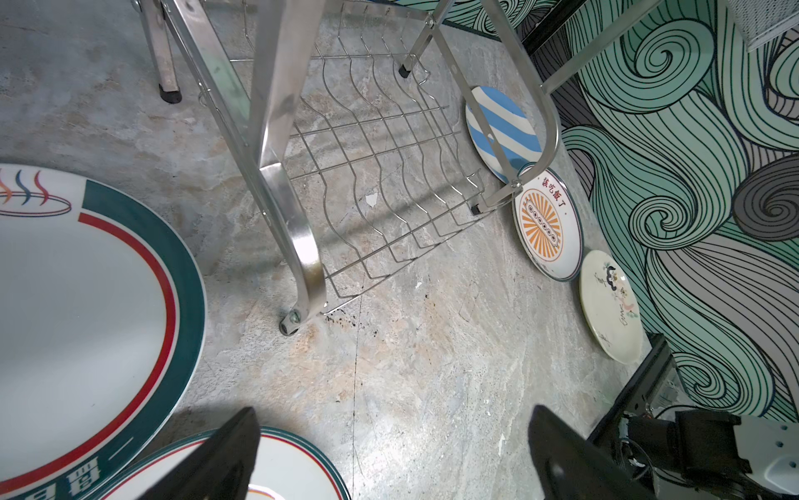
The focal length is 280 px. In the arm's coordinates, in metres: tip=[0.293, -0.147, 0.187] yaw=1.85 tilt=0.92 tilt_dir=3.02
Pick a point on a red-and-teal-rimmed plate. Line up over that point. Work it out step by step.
Red-and-teal-rimmed plate: pixel (104, 292)
Where the gripper would land: (295, 388)
Error right in the image: about -0.139 m
Error up in the image: about 0.063 m
Image right, in the arm's axes = (cos(yaw), sin(yaw)) = (cos(1.85), sin(1.85)) = (-0.276, 0.961)
Image up, in the arm's axes = (-sin(yaw), cos(yaw)) = (-0.961, -0.276)
Move = error right * image right + error up * image up = -0.139 * (-0.276, 0.961) + 0.063 * (-0.961, -0.276) = (-0.022, -0.151) m
New position = tip + move = (0.293, -0.147) + (-0.022, -0.151) = (0.271, -0.298) m
Length of the move = sqrt((-0.022)^2 + (-0.151)^2) = 0.153 m
Already lined up (within 0.02 m)? 0.153 >= 0.02, so no
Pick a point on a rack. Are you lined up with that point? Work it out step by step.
Rack: pixel (351, 144)
Where the gripper would land: (295, 388)
Error right in the image: about 0.036 m
Error up in the image: about 0.256 m
Image right, in the arm's axes = (cos(yaw), sin(yaw)) = (cos(1.85), sin(1.85)) = (-0.276, 0.961)
Image up, in the arm's axes = (-sin(yaw), cos(yaw)) = (-0.961, -0.276)
Move = error right * image right + error up * image up = 0.036 * (-0.276, 0.961) + 0.256 * (-0.961, -0.276) = (-0.256, -0.036) m
New position = tip + move = (0.293, -0.147) + (-0.256, -0.036) = (0.037, -0.183) m
Length of the move = sqrt((-0.256)^2 + (-0.036)^2) = 0.259 m
Lined up (within 0.02 m)? 0.259 >= 0.02, so no
